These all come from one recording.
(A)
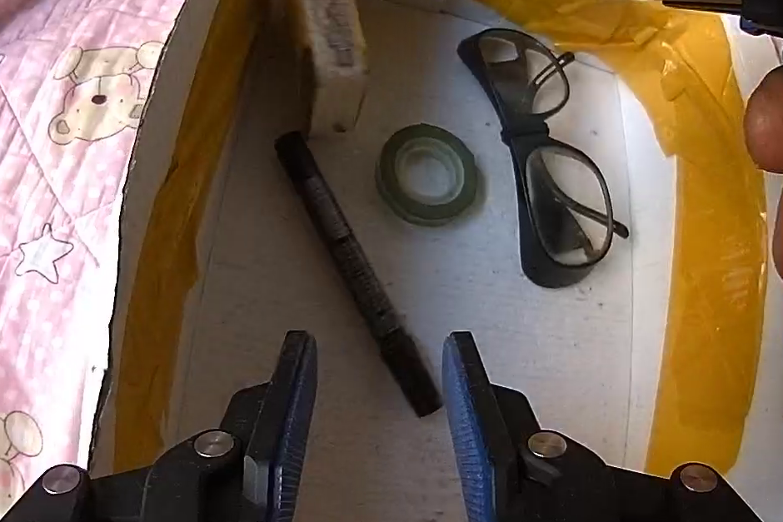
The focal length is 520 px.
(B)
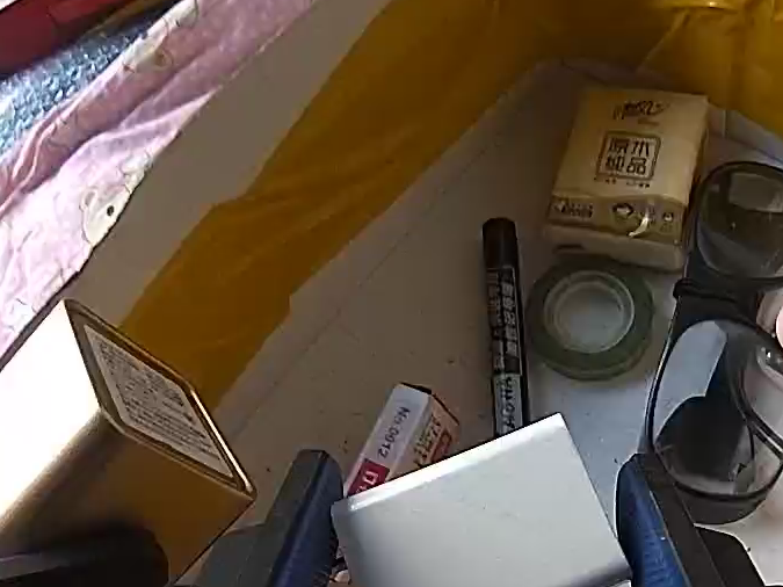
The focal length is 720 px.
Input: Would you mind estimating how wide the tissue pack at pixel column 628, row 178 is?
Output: About 5.3 cm.
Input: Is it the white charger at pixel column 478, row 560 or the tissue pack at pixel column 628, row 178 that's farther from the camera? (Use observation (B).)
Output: The tissue pack is further.
